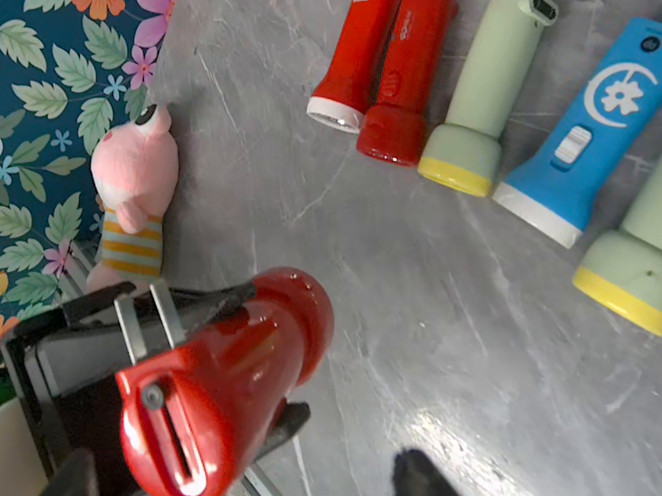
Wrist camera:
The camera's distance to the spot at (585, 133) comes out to 29.6 cm.
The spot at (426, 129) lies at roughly 38.6 cm from the camera.
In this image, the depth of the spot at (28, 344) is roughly 19.6 cm.
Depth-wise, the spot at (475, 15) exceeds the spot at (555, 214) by 7.4 cm.
